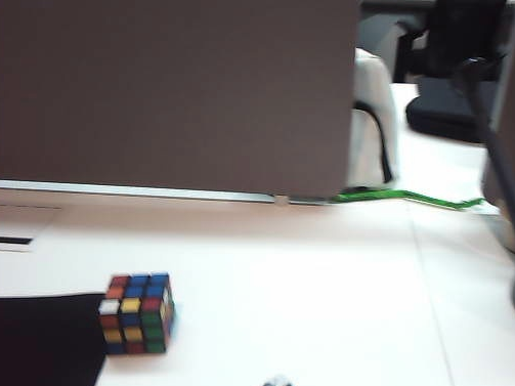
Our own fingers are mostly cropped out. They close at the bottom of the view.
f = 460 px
Query: Guess how far the cube at pixel (137, 313) is from the lens. (in m) Leave out the unit.
Result: 0.44
Query: The cube at pixel (137, 313), relative to the gripper: left side or right side?
Result: left
